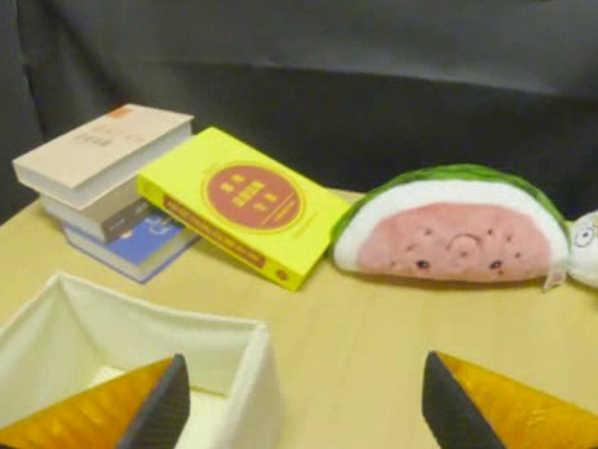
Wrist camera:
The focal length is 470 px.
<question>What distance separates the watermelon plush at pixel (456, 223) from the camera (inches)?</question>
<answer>20.6 in</answer>
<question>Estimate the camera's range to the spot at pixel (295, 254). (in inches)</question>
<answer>22.2 in</answer>
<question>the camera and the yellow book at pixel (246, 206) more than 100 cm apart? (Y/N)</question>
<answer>N</answer>
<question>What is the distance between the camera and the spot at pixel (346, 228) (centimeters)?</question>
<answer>58.4 cm</answer>
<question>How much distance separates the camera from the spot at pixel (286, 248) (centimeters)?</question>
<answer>56.7 cm</answer>
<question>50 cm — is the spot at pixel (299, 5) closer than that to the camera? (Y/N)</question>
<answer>N</answer>
